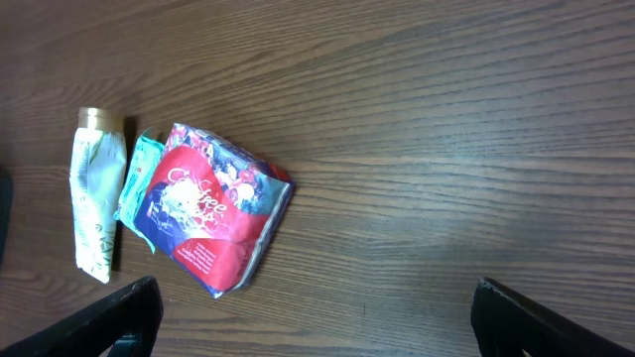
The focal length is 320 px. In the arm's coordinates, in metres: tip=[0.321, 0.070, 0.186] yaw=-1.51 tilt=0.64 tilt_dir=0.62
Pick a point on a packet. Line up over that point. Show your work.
Packet: at (216, 197)
Spot straight below the gripper: (400, 240)
Error right in the image: about -0.149 m
Error up in the image: about 0.035 m
Image right, in the arm's axes = (cos(yaw), sin(yaw)) = (cos(-1.51), sin(-1.51)) = (0.061, -0.998)
Image up, in the arm's axes = (-sin(yaw), cos(yaw)) = (0.998, 0.061)
Move = error right * image right + error up * image up = -0.149 * (0.061, -0.998) + 0.035 * (0.998, 0.061) = (0.026, 0.151) m
Target = tip + move = (0.321, 0.070) + (0.026, 0.151) = (0.347, 0.221) m
Length of the move = sqrt(0.026^2 + 0.151^2) = 0.153 m
Lined up before moving (within 0.02 m)? 0.153 >= 0.02, so no
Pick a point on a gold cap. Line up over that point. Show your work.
Gold cap: at (97, 119)
Spot straight below the gripper: (400, 240)
Error right in the image: about -0.348 m
Error up in the image: about 0.133 m
Image right, in the arm's axes = (cos(yaw), sin(yaw)) = (cos(-1.51), sin(-1.51)) = (0.061, -0.998)
Image up, in the arm's axes = (-sin(yaw), cos(yaw)) = (0.998, 0.061)
Move = error right * image right + error up * image up = -0.348 * (0.061, -0.998) + 0.133 * (0.998, 0.061) = (0.112, 0.355) m
Target = tip + move = (0.321, 0.070) + (0.112, 0.355) = (0.433, 0.425) m
Length of the move = sqrt(0.112^2 + 0.355^2) = 0.372 m
Lined up before moving (within 0.02 m)? 0.372 >= 0.02, so no
